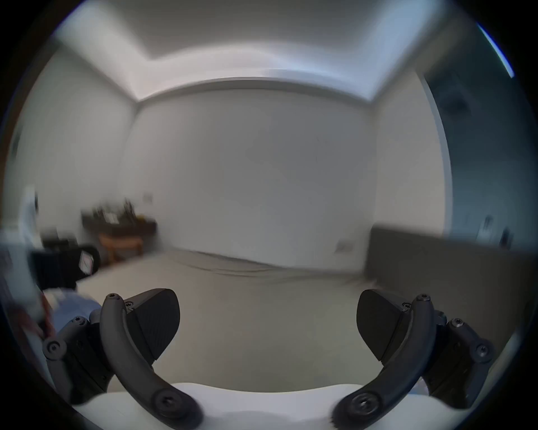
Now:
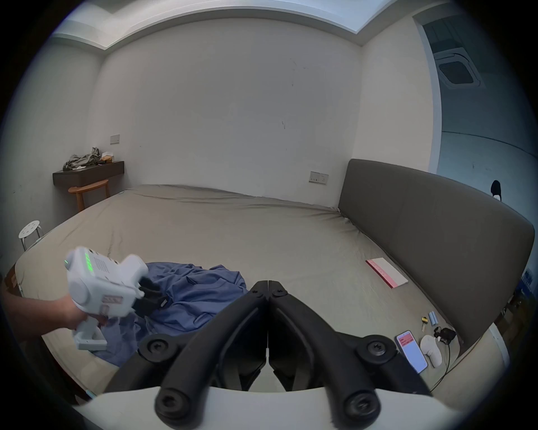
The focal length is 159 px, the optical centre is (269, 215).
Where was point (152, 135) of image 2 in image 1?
[186, 203]
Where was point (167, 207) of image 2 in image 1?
[205, 280]
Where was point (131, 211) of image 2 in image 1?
[170, 280]
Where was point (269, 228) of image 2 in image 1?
[304, 303]
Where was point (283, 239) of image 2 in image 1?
[318, 314]
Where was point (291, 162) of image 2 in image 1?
[319, 234]
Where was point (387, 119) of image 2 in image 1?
[404, 182]
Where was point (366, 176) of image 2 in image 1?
[388, 241]
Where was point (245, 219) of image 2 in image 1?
[280, 294]
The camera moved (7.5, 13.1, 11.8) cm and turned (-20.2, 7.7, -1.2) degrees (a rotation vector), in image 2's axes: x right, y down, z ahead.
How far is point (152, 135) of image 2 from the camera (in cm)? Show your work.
In image 1: (186, 203)
Lens distortion: too large to triangulate
Depth ≈ 111.7 cm
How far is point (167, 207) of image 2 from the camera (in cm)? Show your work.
In image 1: (205, 280)
Lens distortion: too large to triangulate
Depth ≈ 88.1 cm
